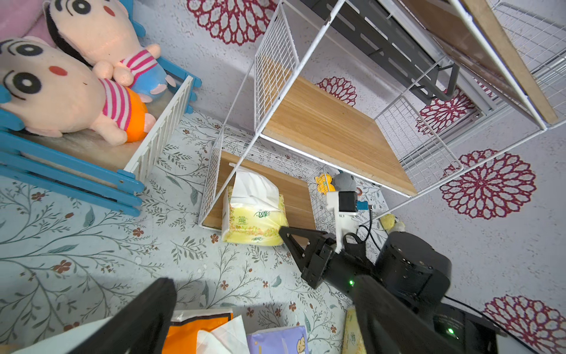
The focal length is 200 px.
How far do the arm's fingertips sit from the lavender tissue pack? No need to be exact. 26 cm, roughly.
